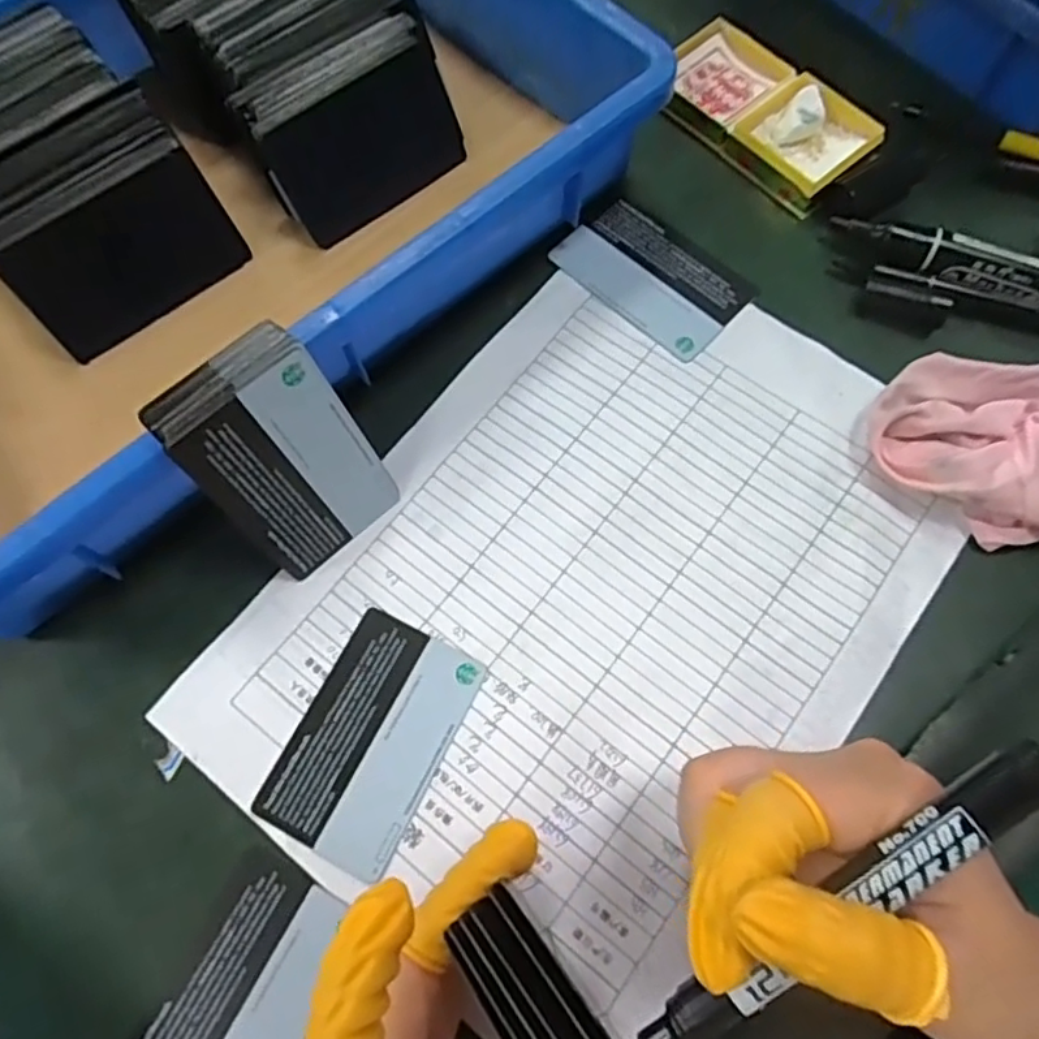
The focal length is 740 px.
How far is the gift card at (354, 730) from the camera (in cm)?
27.4
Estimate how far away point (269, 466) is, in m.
0.263
